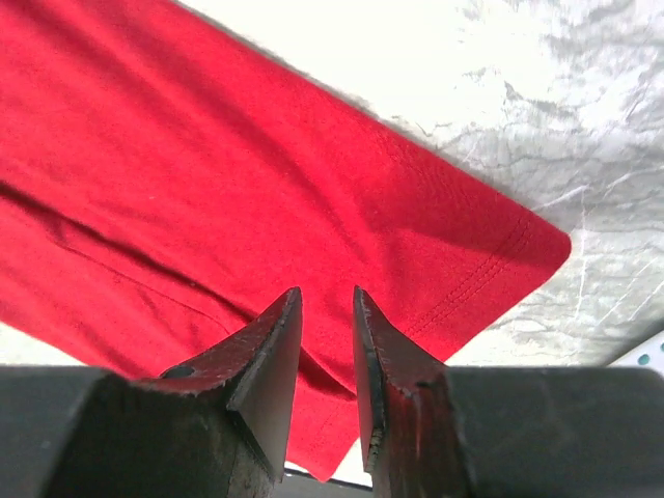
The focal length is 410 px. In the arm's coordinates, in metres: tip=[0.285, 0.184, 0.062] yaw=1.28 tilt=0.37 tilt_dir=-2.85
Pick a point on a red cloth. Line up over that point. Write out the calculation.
Red cloth: pixel (185, 182)
Going straight down, the gripper lands at: (352, 229)
Error right in the image ≈ -0.081 m
Error up in the image ≈ 0.017 m
Image right, in the arm's axes = (cos(yaw), sin(yaw)) = (cos(1.28), sin(1.28)) = (0.287, 0.958)
Image up, in the arm's axes = (-sin(yaw), cos(yaw)) = (-0.958, 0.287)
Move = error right · image right + error up · image up = -0.081 · (0.287, 0.958) + 0.017 · (-0.958, 0.287) = (-0.040, -0.073) m
Target = tip + move = (0.285, 0.184) + (-0.040, -0.073) = (0.245, 0.111) m
Distance to move = √((-0.040)² + (-0.073)²) = 0.083 m
Lined up before the move (within 0.02 m)? 0.083 ≥ 0.02, so no
